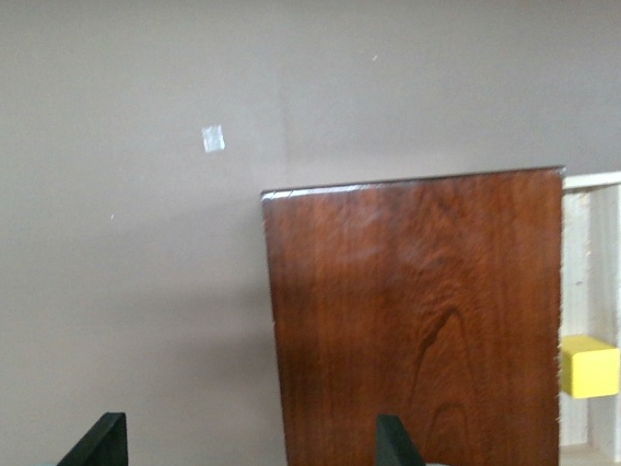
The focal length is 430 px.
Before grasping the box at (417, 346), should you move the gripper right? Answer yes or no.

Yes

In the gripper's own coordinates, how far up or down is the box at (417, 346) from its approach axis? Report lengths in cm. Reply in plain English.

You'd move 2.9 cm down.

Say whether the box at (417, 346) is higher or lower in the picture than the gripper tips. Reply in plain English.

In the picture, the box at (417, 346) appears higher than the gripper tips.

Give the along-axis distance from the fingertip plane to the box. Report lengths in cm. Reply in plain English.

21.0 cm.

